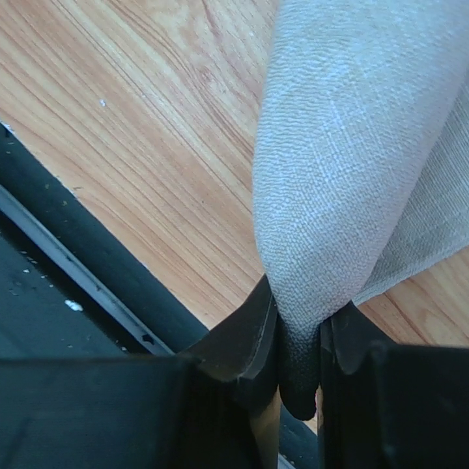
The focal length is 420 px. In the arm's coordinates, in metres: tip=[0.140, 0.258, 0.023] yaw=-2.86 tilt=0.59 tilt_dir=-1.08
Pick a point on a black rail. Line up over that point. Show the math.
Black rail: pixel (4, 186)
Spot straight below the gripper: (301, 268)
Error right in the picture: about -0.138 m
Error up in the picture: about 0.027 m
Picture right, in the arm's axes = (cos(yaw), sin(yaw)) = (cos(-2.86), sin(-2.86)) = (-0.961, -0.278)
Picture up, in the arm's axes = (-sin(yaw), cos(yaw)) = (0.278, -0.961)
Move = error right * picture right + error up * picture up = -0.138 * (-0.961, -0.278) + 0.027 * (0.278, -0.961) = (0.140, 0.012) m
New position = tip + move = (0.140, 0.258) + (0.140, 0.012) = (0.280, 0.270) m
Length of the move = sqrt(0.140^2 + 0.012^2) = 0.141 m
Already lined up (within 0.02 m)? 0.141 >= 0.02, so no
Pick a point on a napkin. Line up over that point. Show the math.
Napkin: pixel (376, 127)
Spot straight below the gripper: (301, 268)
Error right in the picture: about 0.025 m
Error up in the picture: about 0.055 m
Picture right, in the arm's axes = (cos(yaw), sin(yaw)) = (cos(-2.86), sin(-2.86)) = (-0.961, -0.278)
Picture up, in the arm's axes = (-sin(yaw), cos(yaw)) = (0.278, -0.961)
Move = error right * picture right + error up * picture up = 0.025 * (-0.961, -0.278) + 0.055 * (0.278, -0.961) = (-0.009, -0.060) m
New position = tip + move = (0.140, 0.258) + (-0.009, -0.060) = (0.131, 0.198) m
Length of the move = sqrt((-0.009)^2 + (-0.060)^2) = 0.061 m
Already lined up (within 0.02 m)? 0.061 >= 0.02, so no
